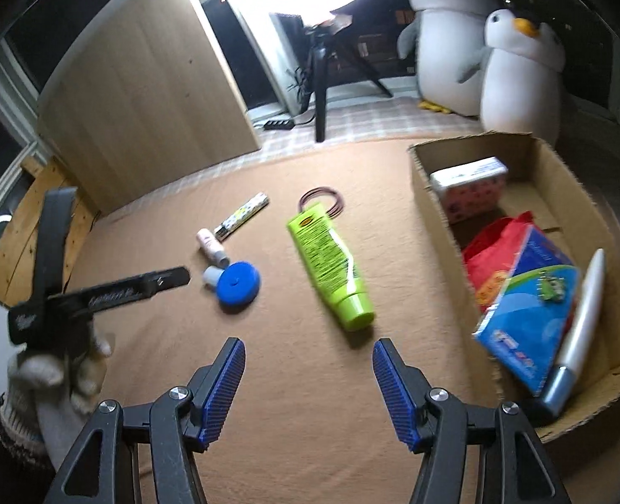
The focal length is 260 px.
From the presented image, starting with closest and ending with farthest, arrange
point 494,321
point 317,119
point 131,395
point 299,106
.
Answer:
point 494,321
point 131,395
point 317,119
point 299,106

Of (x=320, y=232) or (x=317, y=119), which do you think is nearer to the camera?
(x=320, y=232)

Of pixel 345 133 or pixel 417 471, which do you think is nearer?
pixel 417 471

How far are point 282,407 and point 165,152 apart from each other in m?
0.505

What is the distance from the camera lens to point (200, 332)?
258 mm

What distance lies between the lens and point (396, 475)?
5.16 inches

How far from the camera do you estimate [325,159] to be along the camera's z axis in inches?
13.84

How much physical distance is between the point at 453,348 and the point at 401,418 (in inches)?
5.56

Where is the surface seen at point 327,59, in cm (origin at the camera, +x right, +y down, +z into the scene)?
(2.7, -29.8, 31.7)

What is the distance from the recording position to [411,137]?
327 millimetres

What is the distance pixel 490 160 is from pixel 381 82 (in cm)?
31.0

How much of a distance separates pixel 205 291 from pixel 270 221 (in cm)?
11.6

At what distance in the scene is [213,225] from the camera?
35.1 cm

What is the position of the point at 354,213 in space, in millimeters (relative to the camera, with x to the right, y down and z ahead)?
(49, -42, 280)

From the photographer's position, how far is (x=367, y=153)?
13.08 inches

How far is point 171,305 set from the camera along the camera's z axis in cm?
29.5

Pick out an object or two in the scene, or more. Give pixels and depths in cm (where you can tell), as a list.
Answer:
- blue packet (533,303)
- red bag (491,253): 16.5 cm
- cardboard box (427,186): 18.7 cm
- white tube (581,328)
- polka-dot packet (469,186): 18.4 cm

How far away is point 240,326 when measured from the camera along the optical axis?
0.810 feet
